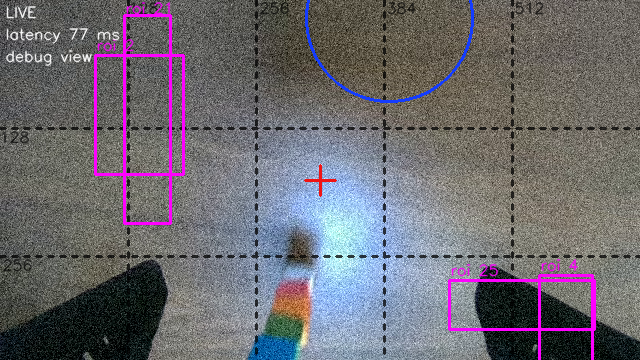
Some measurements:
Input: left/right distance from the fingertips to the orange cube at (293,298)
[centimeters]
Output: 2.1 cm to the left
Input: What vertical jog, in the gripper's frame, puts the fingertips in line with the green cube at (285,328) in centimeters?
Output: 11.7 cm down
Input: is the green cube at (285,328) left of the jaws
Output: yep
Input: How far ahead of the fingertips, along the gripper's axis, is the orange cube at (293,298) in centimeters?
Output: about 10.6 cm
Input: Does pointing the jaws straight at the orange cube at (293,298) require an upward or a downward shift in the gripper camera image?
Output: down
